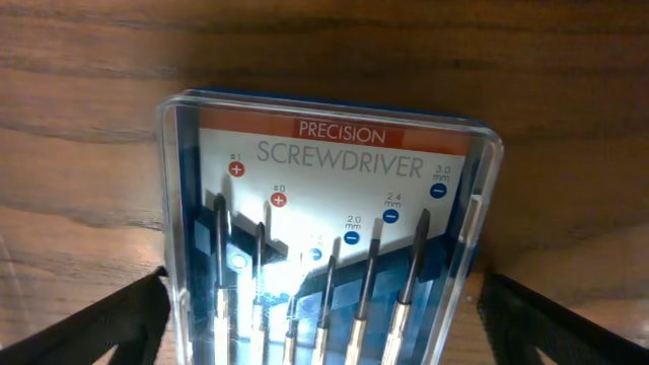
The distance between the camera and the screwdriver at (402, 305) comes out to 9.2cm.
The screwdriver at (402, 305) is positioned to the gripper's right.
